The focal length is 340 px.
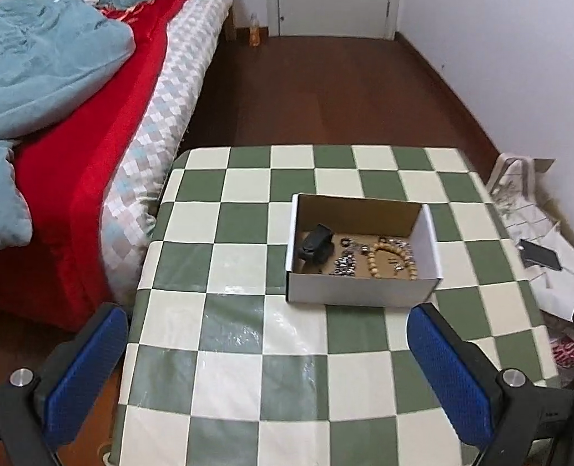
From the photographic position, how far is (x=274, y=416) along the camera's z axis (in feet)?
1.081

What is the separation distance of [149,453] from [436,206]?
53.2 cm

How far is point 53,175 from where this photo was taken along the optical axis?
476 mm

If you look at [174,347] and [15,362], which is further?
[15,362]

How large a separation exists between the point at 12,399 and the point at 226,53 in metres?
2.227

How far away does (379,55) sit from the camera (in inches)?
76.63

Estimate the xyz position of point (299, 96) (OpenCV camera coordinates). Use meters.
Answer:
(0.067, -0.665, 1.570)

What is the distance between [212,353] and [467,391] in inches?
13.42

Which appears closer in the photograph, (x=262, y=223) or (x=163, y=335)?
(x=163, y=335)

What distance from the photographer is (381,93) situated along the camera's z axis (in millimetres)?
1613

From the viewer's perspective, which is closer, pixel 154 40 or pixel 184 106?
pixel 184 106

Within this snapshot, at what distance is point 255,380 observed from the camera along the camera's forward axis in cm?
35.5

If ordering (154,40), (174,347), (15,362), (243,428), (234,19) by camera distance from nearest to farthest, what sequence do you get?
(243,428) → (174,347) → (15,362) → (154,40) → (234,19)

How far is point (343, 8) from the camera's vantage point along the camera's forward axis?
1.964 metres

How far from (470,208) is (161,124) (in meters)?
0.620

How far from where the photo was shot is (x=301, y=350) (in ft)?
1.242

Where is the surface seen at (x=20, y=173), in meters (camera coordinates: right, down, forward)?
(-0.478, -0.097, 0.470)

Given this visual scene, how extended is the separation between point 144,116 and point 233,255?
402 mm

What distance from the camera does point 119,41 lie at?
72.8 centimetres

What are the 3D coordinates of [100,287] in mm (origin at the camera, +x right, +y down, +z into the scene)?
(-307, 95, 502)

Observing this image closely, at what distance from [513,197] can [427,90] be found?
42.47 inches

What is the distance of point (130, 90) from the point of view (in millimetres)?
676

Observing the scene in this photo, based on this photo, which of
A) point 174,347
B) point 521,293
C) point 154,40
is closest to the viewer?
point 174,347
